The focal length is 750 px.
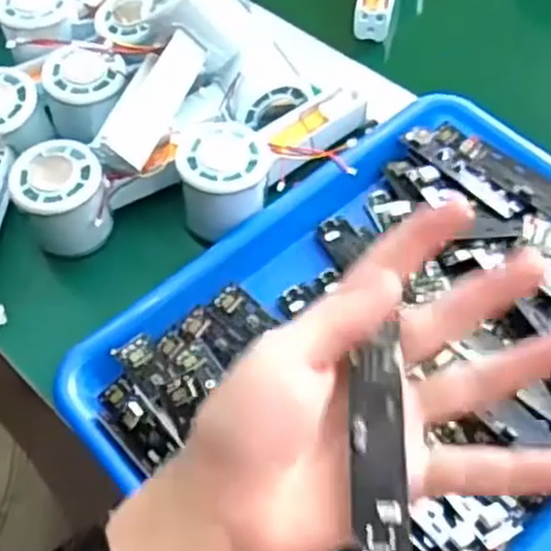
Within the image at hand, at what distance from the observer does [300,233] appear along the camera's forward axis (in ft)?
1.61

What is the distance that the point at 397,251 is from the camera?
315 millimetres

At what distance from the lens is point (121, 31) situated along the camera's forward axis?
53.4 cm

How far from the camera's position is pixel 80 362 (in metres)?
0.43

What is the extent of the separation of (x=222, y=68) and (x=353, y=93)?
94 millimetres

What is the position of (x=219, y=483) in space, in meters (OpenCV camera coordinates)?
(-0.021, 0.077, 0.282)

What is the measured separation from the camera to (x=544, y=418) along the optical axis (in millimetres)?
409

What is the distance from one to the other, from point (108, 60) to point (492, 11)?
2.955 feet

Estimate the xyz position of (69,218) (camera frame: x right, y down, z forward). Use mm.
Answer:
(-131, -36, 474)

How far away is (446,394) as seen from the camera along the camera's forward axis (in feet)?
1.01

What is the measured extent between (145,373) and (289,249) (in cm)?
12.5

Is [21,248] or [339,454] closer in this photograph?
[339,454]

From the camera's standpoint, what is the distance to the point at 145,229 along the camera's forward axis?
517mm

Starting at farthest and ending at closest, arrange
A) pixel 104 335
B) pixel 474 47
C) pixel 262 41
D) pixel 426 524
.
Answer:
pixel 474 47, pixel 262 41, pixel 104 335, pixel 426 524

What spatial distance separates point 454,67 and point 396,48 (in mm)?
109

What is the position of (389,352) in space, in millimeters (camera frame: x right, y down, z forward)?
(46, 31, 306)

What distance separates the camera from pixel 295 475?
0.28 meters

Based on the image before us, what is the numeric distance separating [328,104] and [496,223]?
14.3 centimetres

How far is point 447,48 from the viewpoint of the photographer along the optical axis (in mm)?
1310

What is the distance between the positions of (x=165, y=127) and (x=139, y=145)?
0.075 feet

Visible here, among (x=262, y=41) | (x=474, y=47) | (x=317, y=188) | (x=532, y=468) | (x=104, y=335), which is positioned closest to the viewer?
(x=532, y=468)

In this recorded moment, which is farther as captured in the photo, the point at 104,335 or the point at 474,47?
the point at 474,47

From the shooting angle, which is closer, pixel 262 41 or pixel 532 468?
pixel 532 468
